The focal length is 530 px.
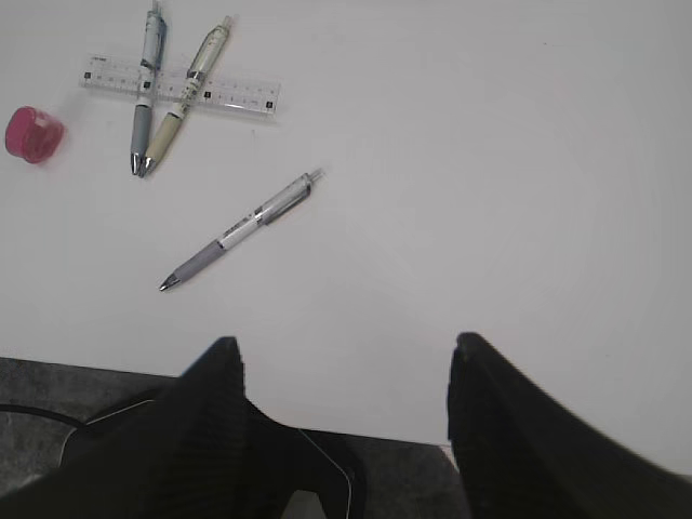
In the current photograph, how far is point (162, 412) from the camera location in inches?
3.35

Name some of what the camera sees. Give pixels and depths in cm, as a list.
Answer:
- ruler (243, 96): 41.7 cm
- pink sharpener (34, 133): 40.5 cm

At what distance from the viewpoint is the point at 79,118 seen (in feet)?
1.41

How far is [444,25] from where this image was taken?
428 mm

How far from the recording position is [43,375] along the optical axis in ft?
4.00

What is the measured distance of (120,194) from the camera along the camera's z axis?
1.366ft

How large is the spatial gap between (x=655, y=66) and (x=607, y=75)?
37 millimetres

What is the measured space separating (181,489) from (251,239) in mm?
330

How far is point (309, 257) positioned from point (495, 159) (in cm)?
15.9

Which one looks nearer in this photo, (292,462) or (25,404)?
(292,462)

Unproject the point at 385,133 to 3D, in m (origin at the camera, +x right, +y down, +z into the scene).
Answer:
(0.029, -0.082, 0.413)

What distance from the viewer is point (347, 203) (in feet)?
1.32

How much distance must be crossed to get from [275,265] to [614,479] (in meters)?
0.34

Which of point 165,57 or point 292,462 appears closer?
point 165,57

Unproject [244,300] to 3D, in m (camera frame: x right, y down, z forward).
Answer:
(-0.077, 0.046, 0.394)

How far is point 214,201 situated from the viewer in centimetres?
41.1

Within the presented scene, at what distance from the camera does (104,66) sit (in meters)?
0.43

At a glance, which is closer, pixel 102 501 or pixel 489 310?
pixel 102 501
